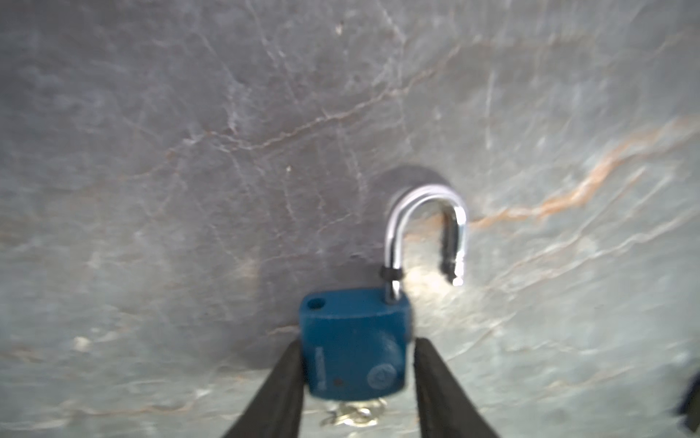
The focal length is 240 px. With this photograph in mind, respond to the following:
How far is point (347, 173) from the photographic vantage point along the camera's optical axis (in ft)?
0.26

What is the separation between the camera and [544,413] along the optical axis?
4.98 inches

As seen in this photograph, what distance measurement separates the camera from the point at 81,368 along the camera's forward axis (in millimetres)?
88

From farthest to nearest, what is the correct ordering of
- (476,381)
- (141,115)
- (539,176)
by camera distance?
(476,381)
(539,176)
(141,115)

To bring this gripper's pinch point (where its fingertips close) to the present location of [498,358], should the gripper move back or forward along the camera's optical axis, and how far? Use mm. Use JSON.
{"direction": "forward", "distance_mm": 18}

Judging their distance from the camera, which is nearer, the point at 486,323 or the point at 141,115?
the point at 141,115

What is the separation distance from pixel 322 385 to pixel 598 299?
0.406 feet

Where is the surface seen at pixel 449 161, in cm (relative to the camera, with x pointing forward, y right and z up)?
(8.3, 3.2, 1.7)

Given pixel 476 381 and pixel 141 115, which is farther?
pixel 476 381

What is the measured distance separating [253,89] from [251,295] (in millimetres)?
64

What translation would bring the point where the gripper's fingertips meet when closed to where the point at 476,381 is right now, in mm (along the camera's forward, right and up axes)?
(20, 57, -21)

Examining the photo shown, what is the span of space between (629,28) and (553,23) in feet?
0.09

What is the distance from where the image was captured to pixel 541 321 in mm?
109

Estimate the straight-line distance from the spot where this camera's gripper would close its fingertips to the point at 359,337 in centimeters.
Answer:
1.8

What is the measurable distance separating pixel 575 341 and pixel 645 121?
91 millimetres

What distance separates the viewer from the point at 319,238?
0.280ft

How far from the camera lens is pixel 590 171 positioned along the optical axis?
0.299 ft

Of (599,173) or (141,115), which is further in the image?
(599,173)

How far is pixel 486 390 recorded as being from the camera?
116mm

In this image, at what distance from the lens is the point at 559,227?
0.10m

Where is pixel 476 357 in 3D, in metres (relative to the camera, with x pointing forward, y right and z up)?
(0.110, 0.055, -0.059)

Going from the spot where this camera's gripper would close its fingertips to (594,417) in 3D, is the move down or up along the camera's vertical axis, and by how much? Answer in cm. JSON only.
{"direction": "down", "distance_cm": 5.2}

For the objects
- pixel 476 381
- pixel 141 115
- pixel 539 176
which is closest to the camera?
pixel 141 115

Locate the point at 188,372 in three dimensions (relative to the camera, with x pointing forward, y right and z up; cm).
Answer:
(9.4, -6.4, -5.6)

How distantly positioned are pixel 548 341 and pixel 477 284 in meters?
0.05

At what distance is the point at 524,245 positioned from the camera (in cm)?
9.7

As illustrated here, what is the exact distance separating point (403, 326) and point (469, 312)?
37 mm
